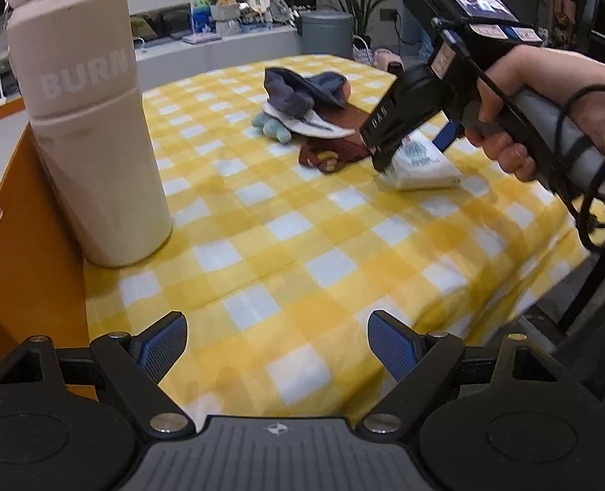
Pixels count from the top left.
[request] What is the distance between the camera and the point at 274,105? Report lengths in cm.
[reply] about 36.5 centimetres
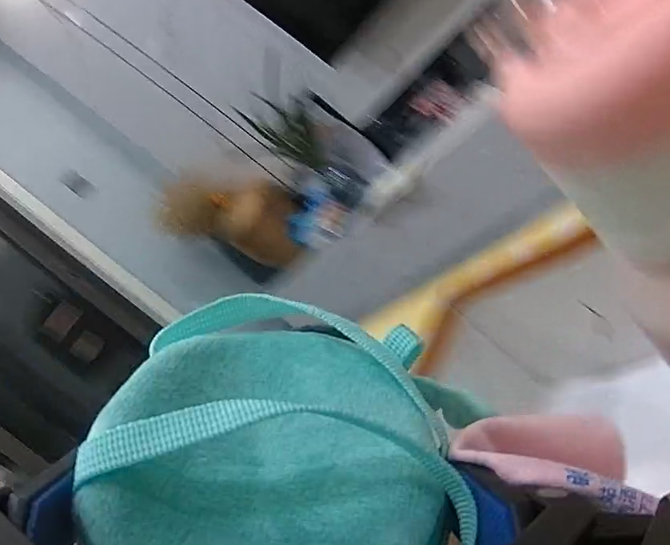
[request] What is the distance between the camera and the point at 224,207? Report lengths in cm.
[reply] about 244.9 centimetres
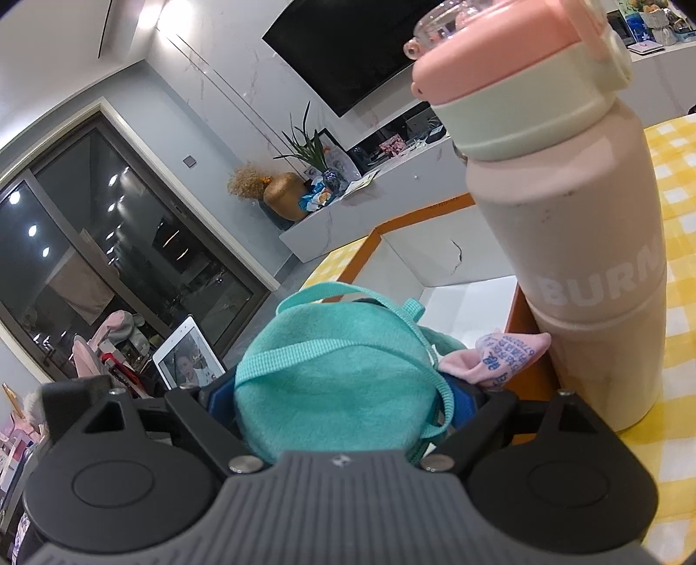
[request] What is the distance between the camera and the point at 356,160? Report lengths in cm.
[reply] about 199.6 centimetres
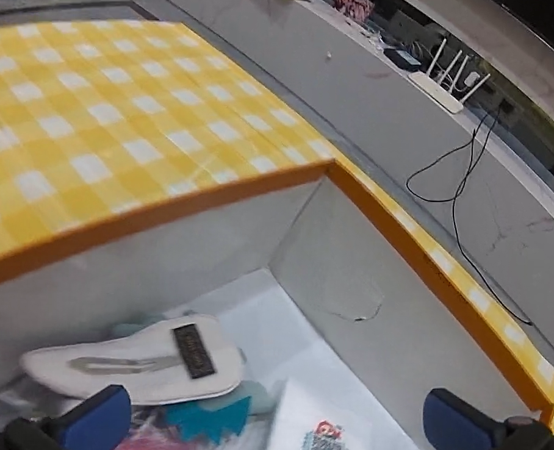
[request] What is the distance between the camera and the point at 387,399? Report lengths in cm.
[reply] about 30.5 centimetres
